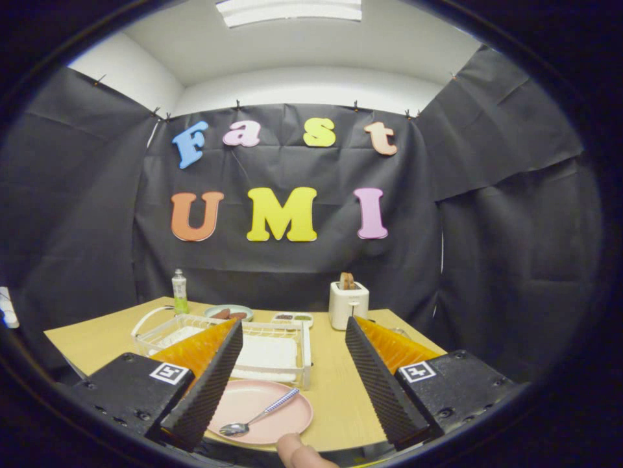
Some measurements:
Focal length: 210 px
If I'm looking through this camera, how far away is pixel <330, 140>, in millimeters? Approximately 1110 millimeters.
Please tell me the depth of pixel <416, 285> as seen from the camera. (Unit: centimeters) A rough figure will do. The camera is 100 centimeters from pixel <416, 285>.
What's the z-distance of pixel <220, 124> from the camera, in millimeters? The camera is 1053 millimeters from pixel <220, 124>.
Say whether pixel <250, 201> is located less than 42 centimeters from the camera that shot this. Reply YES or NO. NO.
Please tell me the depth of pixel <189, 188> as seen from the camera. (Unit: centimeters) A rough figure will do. That's 99 centimeters.
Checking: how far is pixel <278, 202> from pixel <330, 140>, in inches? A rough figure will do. Best guess: 21 inches.
